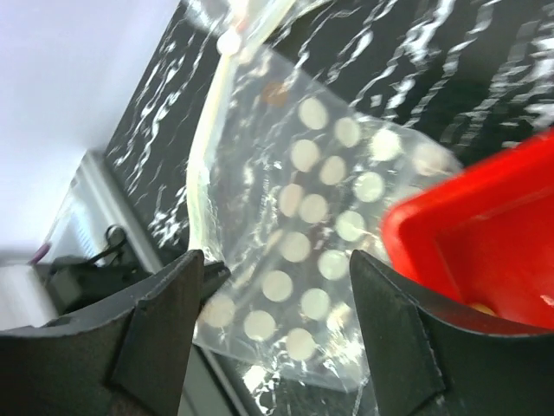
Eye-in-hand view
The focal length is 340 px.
What depth would a depth sensor at the camera report for point (x=433, y=386), in cm? Approx. 6.8 centimeters.
Could you tell me how far apart point (x=506, y=386) and point (x=382, y=122) really are, in cm? Approx. 30.0 centimeters.
In this picture, how far from the camera is point (x=381, y=274), in cm? Approx. 10.8 centimeters.
